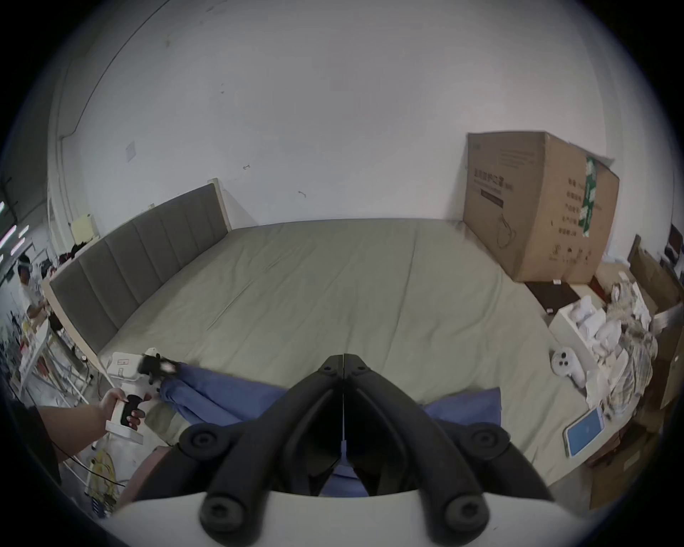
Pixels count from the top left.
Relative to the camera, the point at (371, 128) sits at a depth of 846mm.
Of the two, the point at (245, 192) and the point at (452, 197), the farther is the point at (245, 192).
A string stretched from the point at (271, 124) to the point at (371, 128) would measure 550mm.
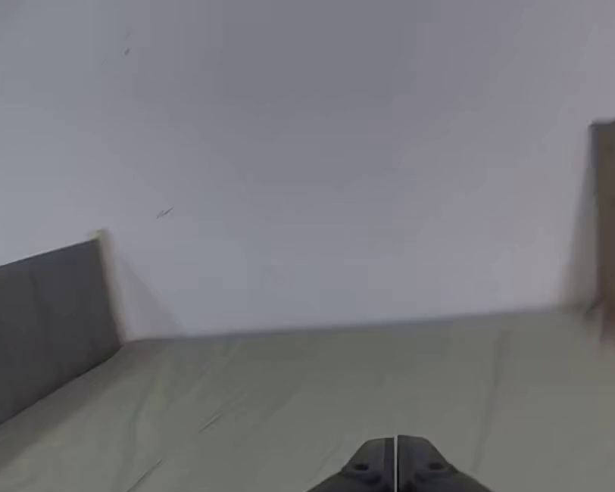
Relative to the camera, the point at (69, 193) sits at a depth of 1448mm.
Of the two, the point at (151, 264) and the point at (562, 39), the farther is the point at (151, 264).
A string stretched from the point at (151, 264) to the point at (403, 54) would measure 1008mm.
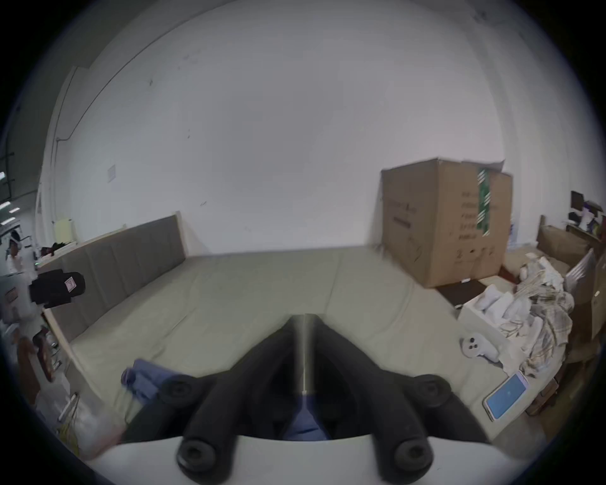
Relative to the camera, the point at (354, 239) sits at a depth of 1187mm.
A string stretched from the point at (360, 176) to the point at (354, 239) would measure 422mm.
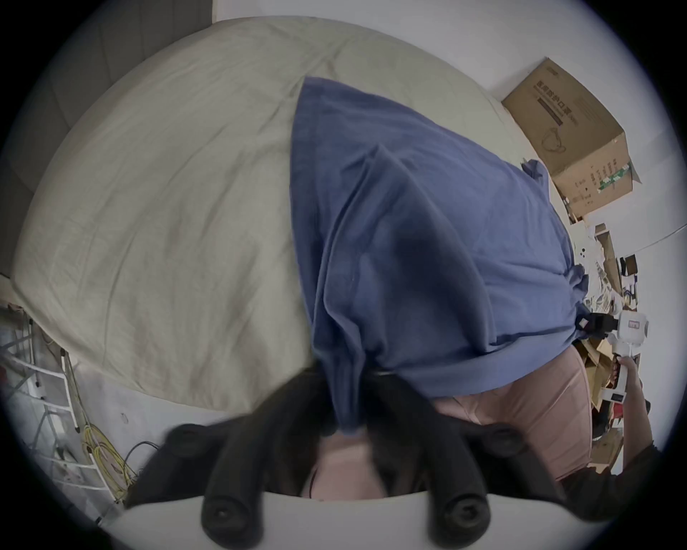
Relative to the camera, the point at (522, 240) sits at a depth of 191mm.
